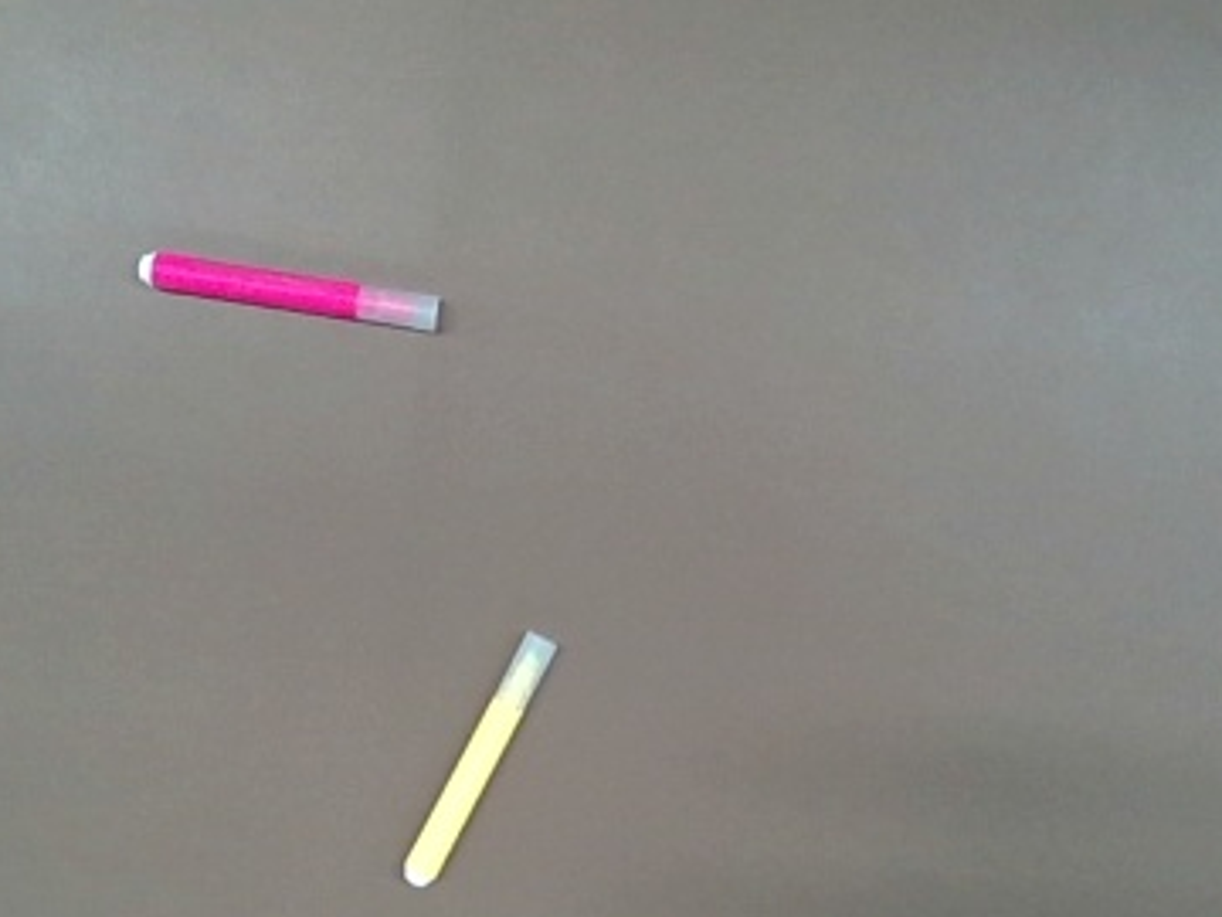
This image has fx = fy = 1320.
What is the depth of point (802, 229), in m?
0.586
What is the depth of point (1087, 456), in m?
0.600
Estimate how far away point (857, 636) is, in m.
0.613
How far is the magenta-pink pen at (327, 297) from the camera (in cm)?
58.6
